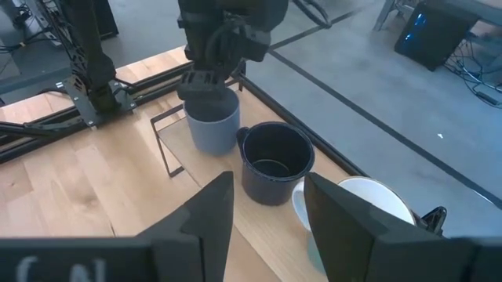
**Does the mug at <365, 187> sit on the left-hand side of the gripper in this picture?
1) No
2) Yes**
1

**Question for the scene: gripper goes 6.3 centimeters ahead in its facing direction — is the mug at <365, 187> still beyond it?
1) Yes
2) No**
1

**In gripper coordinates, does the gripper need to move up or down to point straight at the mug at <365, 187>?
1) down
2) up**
1

